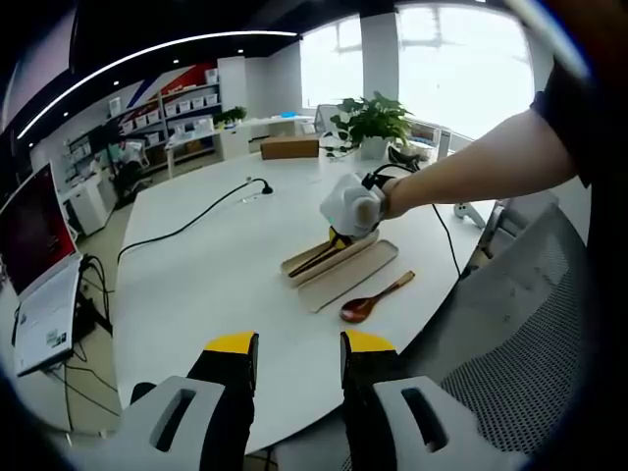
Can you tell how far the point at (x=255, y=294) is from the camera?

0.361 m.

Find the depth of the point at (x=244, y=85).

4.172 m.

Compute the depth of the point at (x=133, y=298) in camera coordinates.

0.330 m.

The point at (x=133, y=298) to the point at (x=255, y=294), how far?

0.300 m.

Say which is nearer to the lens: the point at (x=207, y=171) or the point at (x=195, y=81).

The point at (x=207, y=171).

